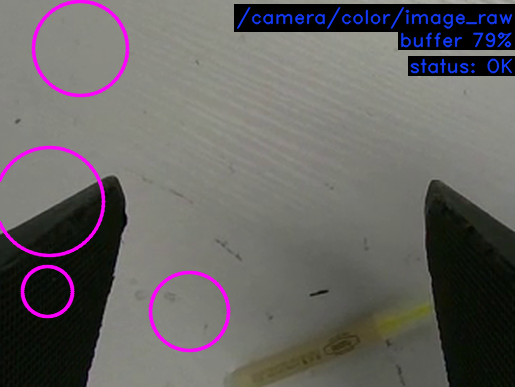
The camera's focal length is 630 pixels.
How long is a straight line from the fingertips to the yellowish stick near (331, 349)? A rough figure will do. 16 centimeters
